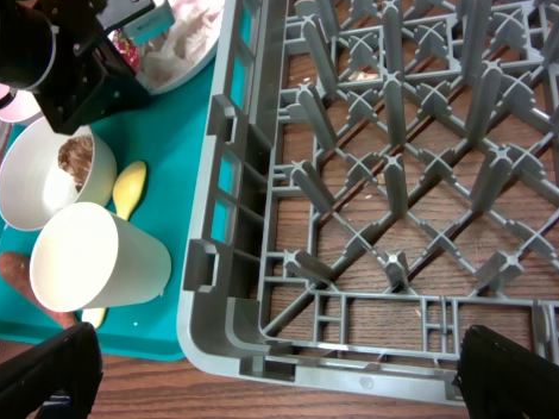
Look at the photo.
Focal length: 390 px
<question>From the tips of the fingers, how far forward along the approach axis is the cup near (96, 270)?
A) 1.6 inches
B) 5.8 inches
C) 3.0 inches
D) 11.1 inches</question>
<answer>B) 5.8 inches</answer>
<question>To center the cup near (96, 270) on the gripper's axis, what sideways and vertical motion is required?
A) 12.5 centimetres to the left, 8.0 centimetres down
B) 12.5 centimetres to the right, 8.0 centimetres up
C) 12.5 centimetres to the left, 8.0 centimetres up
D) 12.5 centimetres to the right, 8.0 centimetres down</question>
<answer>A) 12.5 centimetres to the left, 8.0 centimetres down</answer>
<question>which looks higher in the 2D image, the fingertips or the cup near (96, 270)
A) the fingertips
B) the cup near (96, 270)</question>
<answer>B) the cup near (96, 270)</answer>
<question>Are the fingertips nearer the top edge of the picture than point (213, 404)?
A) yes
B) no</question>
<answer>A) yes</answer>
